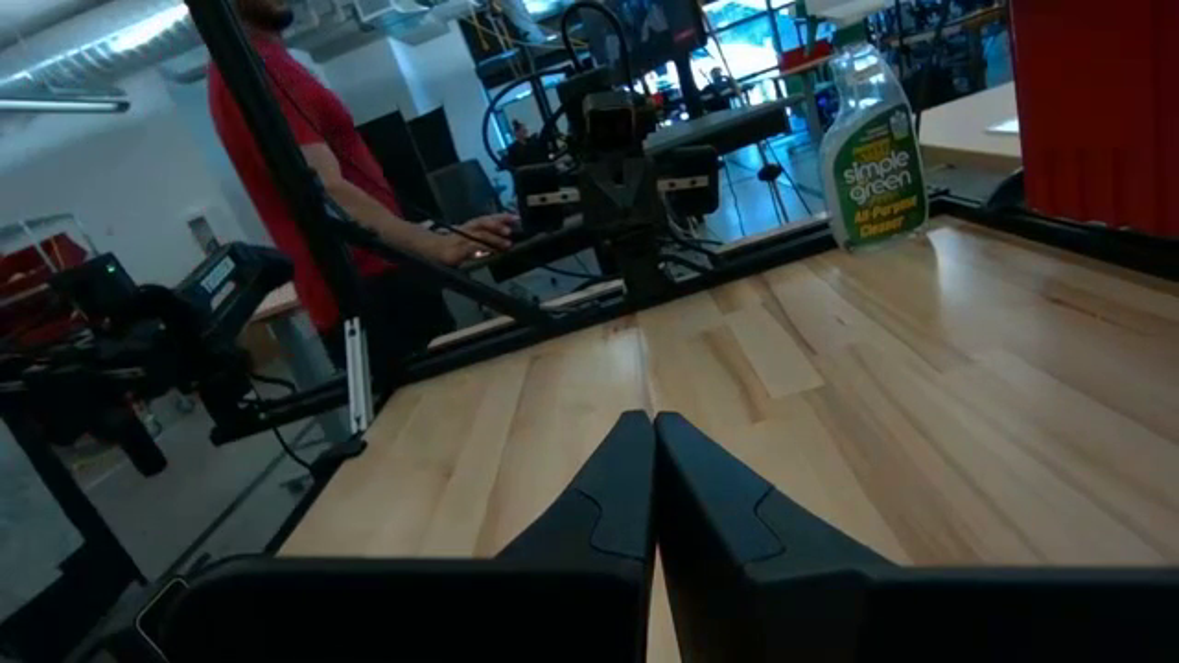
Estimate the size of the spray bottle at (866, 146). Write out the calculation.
Physical size ≈ 20.9 cm
Opposite edges: (848, 47), (885, 240)
Apparent size = √((885 − 848)² + (240 − 47)²) = 197 px
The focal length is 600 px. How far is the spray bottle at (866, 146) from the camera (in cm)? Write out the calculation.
Depth = focal length × physical size / apparent size = 600 × 20.9 / 197 = 63.7 cm
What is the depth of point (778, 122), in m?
1.258
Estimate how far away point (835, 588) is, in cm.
4.3
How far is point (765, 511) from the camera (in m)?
0.069
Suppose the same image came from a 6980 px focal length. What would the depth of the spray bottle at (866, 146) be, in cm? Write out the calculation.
Depth = focal length × physical size / apparent size = 6980 × 20.9 / 197 = 740.5 cm
